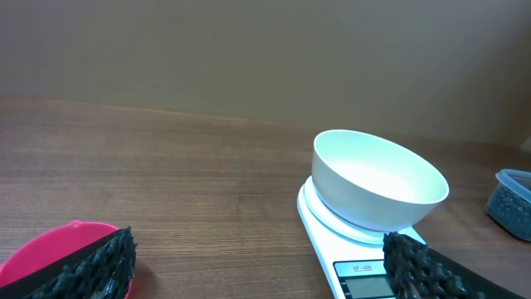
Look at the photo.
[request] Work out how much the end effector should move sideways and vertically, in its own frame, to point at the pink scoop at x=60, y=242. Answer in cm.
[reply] 17.7 cm left and 9.9 cm down
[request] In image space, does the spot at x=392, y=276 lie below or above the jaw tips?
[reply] below
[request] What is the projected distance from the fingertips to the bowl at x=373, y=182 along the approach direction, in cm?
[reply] 26.8 cm
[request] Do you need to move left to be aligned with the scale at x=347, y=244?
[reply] nope
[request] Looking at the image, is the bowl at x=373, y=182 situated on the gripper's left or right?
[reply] right
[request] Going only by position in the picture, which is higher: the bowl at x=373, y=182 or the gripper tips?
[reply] the bowl at x=373, y=182
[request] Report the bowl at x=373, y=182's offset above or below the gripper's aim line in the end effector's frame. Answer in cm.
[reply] 14.6 cm down
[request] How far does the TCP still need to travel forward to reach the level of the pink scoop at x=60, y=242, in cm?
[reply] 10.0 cm
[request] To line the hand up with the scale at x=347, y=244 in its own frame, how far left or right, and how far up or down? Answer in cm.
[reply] 9.4 cm right and 16.2 cm down
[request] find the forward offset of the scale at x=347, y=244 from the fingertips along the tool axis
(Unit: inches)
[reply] 6.3 in
